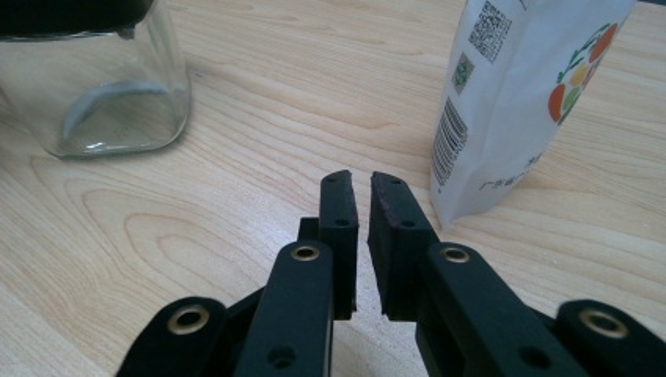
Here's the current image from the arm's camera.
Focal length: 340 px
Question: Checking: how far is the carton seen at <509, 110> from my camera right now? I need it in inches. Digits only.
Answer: 4.5

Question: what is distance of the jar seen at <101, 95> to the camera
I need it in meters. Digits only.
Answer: 0.154

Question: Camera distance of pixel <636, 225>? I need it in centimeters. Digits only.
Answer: 15.9

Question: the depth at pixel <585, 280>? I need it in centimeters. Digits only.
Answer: 13.9

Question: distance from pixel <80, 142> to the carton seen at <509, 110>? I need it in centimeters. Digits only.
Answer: 19.4

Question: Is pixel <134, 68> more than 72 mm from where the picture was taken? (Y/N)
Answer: Y

